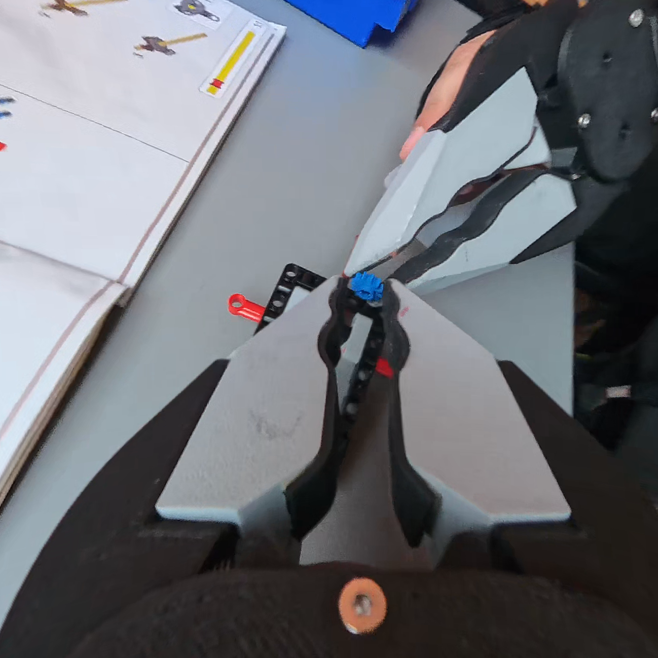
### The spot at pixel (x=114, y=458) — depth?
Looking through the camera, the spot at pixel (x=114, y=458) is about 7.7 centimeters away.

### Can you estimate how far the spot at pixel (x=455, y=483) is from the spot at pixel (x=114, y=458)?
The spot at pixel (x=114, y=458) and the spot at pixel (x=455, y=483) sit about 5.9 centimeters from each other.

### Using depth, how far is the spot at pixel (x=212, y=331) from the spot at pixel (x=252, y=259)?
The estimated distance from the spot at pixel (x=252, y=259) to the spot at pixel (x=212, y=331) is 4.8 centimeters.

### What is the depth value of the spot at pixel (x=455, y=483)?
From the viewpoint of this photo, the spot at pixel (x=455, y=483) is 6.7 centimeters away.

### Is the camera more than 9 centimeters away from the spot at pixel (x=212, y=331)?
Yep

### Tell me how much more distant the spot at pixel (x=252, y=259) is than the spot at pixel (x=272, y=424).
Measured from the camera, the spot at pixel (x=252, y=259) sits behind the spot at pixel (x=272, y=424) by 14.0 centimeters.

